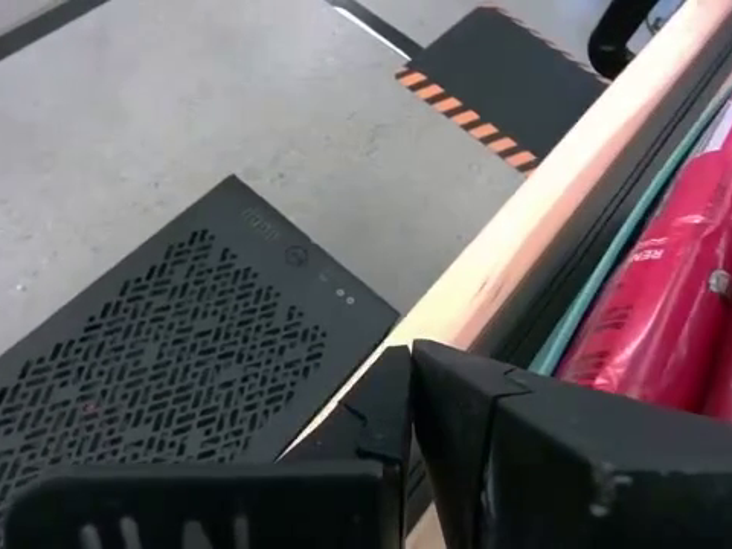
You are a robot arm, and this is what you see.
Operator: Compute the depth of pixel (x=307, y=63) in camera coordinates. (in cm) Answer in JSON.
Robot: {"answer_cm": 115.8}
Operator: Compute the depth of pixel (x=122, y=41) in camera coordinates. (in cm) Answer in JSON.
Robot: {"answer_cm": 111.9}
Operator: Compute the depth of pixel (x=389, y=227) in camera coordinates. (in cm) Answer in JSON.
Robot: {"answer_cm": 99.4}
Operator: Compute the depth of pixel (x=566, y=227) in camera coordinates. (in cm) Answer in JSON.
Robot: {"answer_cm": 17.3}
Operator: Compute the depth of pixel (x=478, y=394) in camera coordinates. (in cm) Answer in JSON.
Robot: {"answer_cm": 7.0}
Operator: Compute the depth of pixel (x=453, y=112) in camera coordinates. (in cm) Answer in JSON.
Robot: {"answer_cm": 112.8}
